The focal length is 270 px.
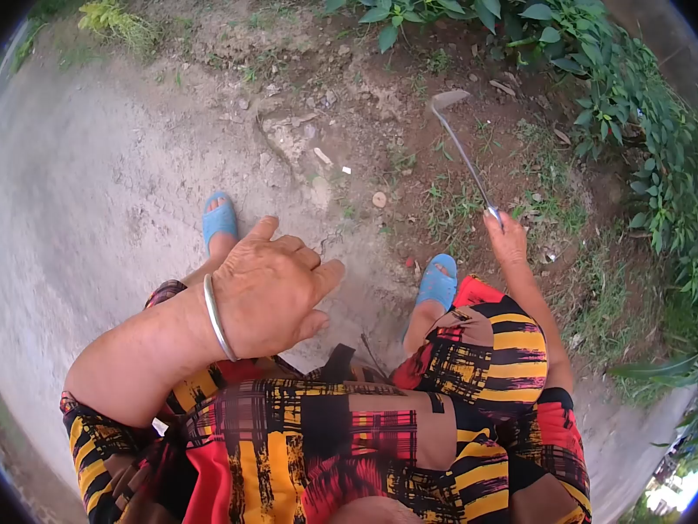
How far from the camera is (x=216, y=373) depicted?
23.6 centimetres

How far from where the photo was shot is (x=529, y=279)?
36.7 cm

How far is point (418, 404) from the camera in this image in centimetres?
20.4

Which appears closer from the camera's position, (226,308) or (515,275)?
(226,308)

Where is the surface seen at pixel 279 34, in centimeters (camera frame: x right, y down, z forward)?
(-16.9, -54.0, 45.2)

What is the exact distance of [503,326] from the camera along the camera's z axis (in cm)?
22.2

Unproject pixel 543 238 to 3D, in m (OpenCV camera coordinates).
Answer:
(0.490, -0.061, 0.547)

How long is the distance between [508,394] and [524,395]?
2.0cm

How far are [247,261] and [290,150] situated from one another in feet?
1.608

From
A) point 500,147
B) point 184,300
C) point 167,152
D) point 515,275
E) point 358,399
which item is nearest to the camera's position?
point 184,300

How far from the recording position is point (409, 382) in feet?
1.023

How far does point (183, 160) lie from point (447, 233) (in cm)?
69.6

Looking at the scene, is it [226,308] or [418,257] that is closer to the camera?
[226,308]

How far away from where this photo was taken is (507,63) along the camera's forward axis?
0.498m

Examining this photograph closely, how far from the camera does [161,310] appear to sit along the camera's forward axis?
0.153 metres

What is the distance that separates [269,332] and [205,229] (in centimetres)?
49.3

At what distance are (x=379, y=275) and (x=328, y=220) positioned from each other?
0.174 m

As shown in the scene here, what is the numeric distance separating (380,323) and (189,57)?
93.2 centimetres

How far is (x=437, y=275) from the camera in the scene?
0.594 meters

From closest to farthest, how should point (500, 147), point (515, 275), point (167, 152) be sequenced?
point (515, 275), point (500, 147), point (167, 152)

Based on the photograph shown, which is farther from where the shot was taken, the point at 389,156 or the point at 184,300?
the point at 389,156

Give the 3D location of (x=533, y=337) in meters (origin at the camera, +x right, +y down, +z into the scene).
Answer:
(0.179, 0.074, 0.209)

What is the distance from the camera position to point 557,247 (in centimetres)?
55.4
